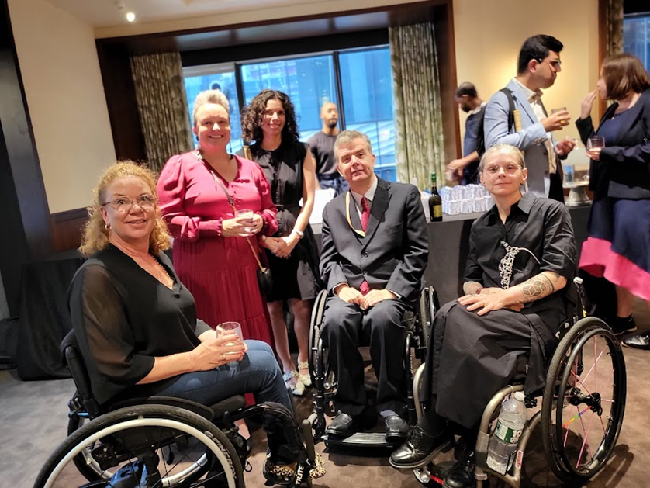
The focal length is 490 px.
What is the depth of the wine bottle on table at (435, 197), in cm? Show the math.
Endpoints: (432, 172), (436, 221)
Actual span ≈ 30.0 cm
Span in pixels = sqrt((436 - 432)^2 + (221 - 172)^2) = 49 px
Distance = focal length * actual span / span in pixels = 490 * 30.0 / 49 = 300.0 cm
